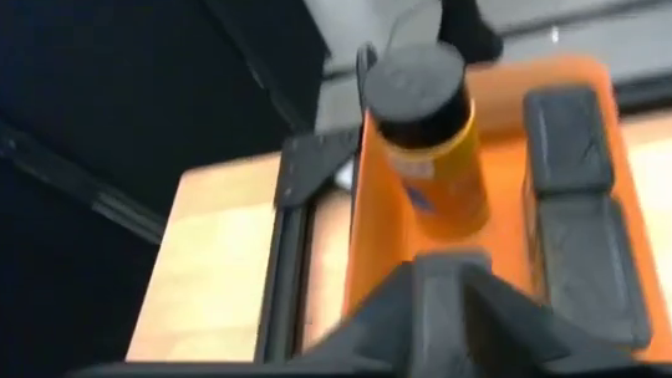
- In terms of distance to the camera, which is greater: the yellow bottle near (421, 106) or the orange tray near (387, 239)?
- the orange tray
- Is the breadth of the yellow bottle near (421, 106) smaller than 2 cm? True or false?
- false
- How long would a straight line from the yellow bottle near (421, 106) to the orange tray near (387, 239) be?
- roughly 9 cm
